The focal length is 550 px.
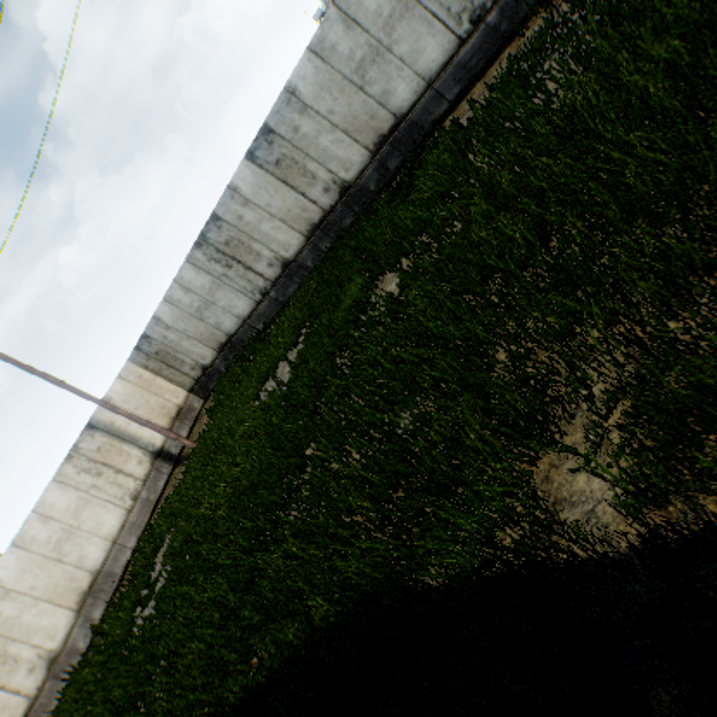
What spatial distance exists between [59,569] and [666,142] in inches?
825

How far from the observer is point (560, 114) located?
22.8ft

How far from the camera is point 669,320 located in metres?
4.26

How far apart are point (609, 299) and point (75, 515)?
20.4m

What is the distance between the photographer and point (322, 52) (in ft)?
44.0

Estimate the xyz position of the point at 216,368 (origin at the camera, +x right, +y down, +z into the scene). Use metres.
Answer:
(-5.88, 0.42, 23.29)

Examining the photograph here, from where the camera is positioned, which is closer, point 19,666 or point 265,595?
point 265,595

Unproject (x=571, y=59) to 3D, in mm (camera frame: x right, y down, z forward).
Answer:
(3299, -4634, 8342)

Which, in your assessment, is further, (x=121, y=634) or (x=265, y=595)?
(x=121, y=634)

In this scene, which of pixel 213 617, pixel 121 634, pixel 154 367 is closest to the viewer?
pixel 213 617

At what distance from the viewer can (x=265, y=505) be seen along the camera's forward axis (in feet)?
32.9

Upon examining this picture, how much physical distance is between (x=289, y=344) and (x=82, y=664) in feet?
36.9

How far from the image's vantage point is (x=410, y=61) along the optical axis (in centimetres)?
1318

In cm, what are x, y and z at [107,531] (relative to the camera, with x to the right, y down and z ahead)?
(-898, 620, 2036)

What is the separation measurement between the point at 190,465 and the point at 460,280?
517 inches

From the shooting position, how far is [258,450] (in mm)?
12517

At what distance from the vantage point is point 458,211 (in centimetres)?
884

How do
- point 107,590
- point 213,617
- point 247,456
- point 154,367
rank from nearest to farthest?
point 213,617
point 247,456
point 107,590
point 154,367

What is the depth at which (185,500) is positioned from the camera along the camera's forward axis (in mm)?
16159

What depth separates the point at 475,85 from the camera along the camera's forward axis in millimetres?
13281

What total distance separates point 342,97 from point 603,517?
42.7ft

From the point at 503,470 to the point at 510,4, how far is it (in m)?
11.5
